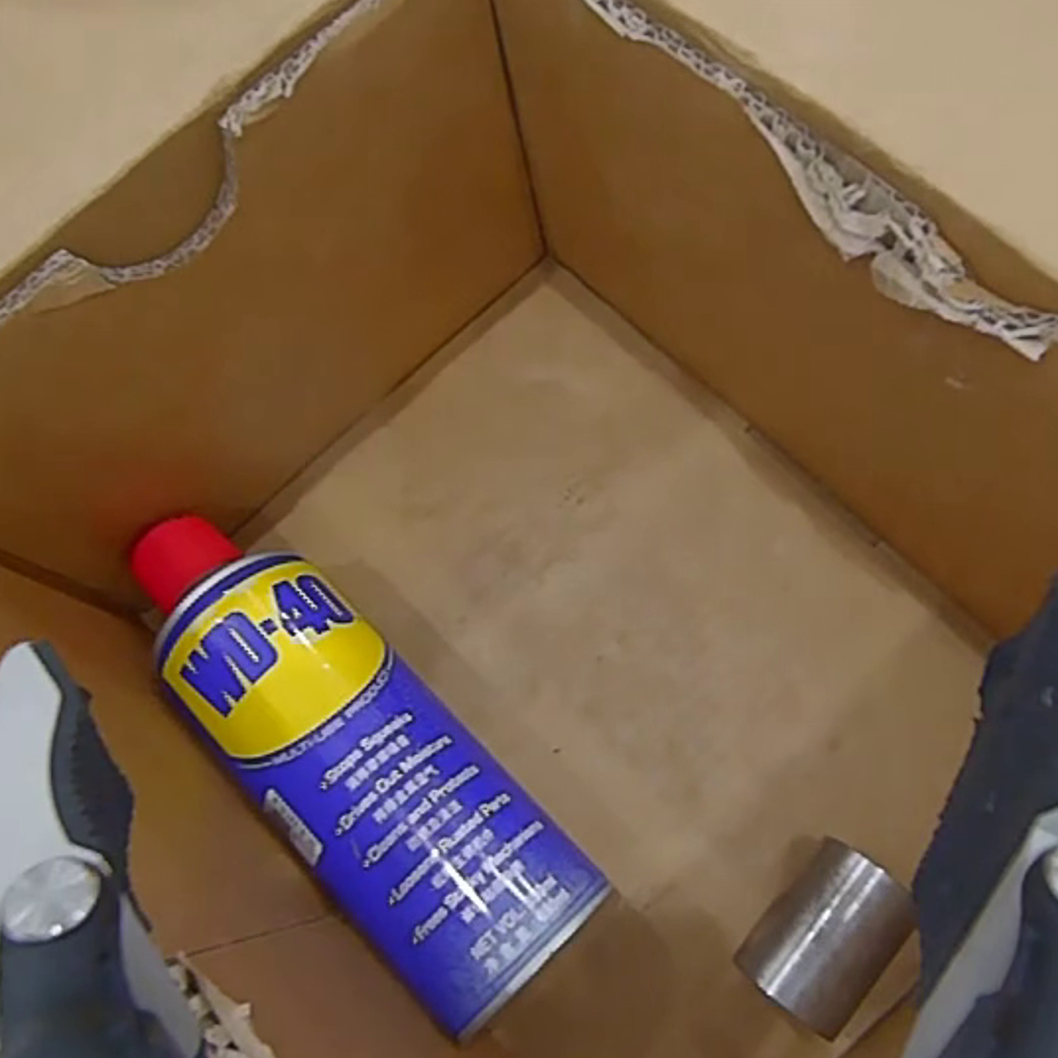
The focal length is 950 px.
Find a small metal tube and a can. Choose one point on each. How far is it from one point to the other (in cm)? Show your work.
Small metal tube: at (818, 948), depth ≈ 27.9 cm
Can: at (373, 789), depth ≈ 27.3 cm
Offset across the image ≈ 14.0 cm
Depth offset = 27.9 − 27.3 = 0.6 cm
Total distance = √(offset across the image² + depth offset²) = √(14.0² + 0.6²) = 14.0 cm
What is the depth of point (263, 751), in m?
0.282
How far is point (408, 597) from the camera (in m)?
0.353
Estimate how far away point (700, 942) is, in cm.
31.4
